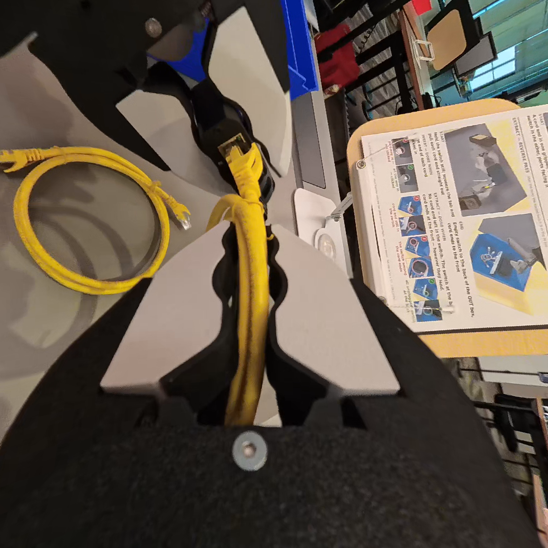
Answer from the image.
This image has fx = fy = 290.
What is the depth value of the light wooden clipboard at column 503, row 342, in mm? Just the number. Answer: 387
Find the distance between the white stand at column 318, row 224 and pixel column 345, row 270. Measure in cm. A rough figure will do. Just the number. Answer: 12
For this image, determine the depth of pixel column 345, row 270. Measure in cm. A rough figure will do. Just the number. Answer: 61
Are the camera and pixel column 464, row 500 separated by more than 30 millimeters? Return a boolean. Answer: true
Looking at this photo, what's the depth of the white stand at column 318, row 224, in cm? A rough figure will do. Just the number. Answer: 56
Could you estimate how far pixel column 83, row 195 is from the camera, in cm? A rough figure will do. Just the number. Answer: 24
